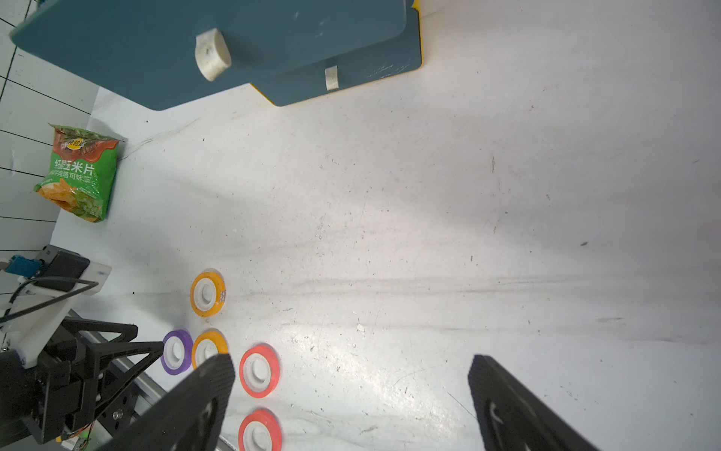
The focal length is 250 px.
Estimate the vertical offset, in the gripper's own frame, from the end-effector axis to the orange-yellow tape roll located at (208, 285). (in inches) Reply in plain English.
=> Move the gripper 5.2 in down.
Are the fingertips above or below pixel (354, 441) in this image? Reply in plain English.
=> In the image, the fingertips are above pixel (354, 441).
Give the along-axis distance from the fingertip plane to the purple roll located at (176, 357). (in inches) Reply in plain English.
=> About 6.6 in, forward only.
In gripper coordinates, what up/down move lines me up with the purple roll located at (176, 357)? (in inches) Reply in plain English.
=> It's 8.5 in down.
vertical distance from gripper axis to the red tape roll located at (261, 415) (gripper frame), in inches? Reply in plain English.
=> Estimate: 8.8 in down.
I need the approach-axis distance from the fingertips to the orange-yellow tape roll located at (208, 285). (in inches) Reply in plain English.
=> Something like 8.1 in.
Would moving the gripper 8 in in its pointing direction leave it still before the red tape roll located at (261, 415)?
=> No.
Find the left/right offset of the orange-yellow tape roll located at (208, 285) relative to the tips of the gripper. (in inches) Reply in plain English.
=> Looks like 7.7 in to the left.
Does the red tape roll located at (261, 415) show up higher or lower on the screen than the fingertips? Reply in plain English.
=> The red tape roll located at (261, 415) is lower in the picture.
